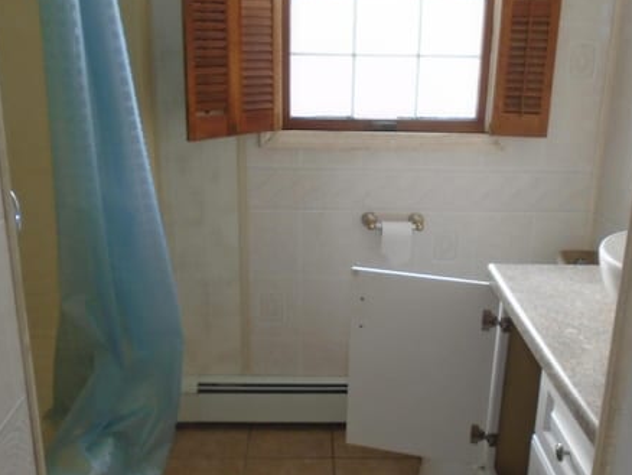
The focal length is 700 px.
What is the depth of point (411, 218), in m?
2.51
